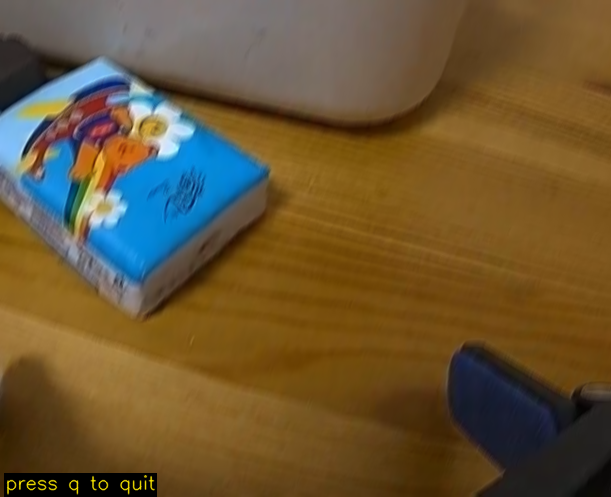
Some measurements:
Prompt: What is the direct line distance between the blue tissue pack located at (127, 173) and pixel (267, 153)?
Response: about 2 inches

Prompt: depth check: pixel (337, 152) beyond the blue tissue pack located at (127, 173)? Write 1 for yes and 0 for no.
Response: 1

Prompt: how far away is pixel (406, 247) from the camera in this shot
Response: about 8 inches

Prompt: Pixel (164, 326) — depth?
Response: about 7 inches

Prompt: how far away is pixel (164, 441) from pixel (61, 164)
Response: about 3 inches

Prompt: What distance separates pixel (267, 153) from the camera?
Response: about 8 inches

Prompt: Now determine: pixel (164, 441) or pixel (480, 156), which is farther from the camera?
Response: pixel (480, 156)

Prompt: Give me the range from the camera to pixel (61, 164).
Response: about 7 inches

